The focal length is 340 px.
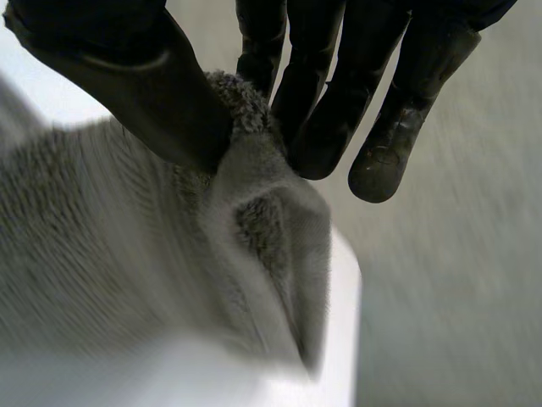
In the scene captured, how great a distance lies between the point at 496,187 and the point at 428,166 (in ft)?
0.369

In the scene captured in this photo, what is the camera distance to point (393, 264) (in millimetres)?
636

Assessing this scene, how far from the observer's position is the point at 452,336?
645 millimetres

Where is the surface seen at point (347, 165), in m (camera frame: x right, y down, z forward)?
(0.144, -0.063, 0.603)

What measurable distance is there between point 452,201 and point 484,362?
336 mm

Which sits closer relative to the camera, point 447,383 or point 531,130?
point 531,130

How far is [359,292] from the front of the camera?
60.1 centimetres

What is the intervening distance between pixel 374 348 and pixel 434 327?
0.429 ft

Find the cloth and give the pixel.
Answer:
(128, 246)

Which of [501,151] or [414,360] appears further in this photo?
[414,360]

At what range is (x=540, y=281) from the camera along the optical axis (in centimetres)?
56.8

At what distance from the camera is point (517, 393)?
2.102 ft

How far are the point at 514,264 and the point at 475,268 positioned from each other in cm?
6.0

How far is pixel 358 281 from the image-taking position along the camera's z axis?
2.038 feet

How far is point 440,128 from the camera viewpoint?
543 mm

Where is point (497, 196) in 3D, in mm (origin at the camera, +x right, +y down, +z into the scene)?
(381, -7, 549)

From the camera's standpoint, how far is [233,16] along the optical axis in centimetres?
58.2
